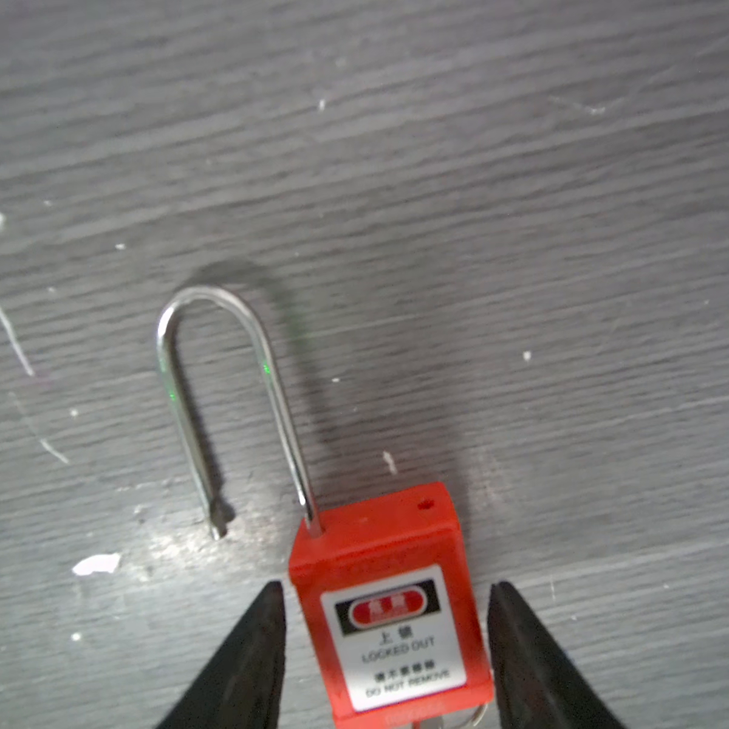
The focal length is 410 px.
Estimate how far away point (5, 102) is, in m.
0.09
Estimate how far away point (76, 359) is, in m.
0.10
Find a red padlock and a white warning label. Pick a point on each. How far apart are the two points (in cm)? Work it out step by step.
Red padlock: at (378, 573), depth ≈ 8.9 cm
White warning label: at (390, 621), depth ≈ 9.0 cm
Gap across the image ≈ 1.1 cm
Depth gap = 9.0 - 8.9 = 0.1 cm
Distance = sqrt(gap across the image^2 + depth gap^2) = sqrt(1.1^2 + 0.1^2) = 1.1 cm
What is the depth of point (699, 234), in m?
0.10
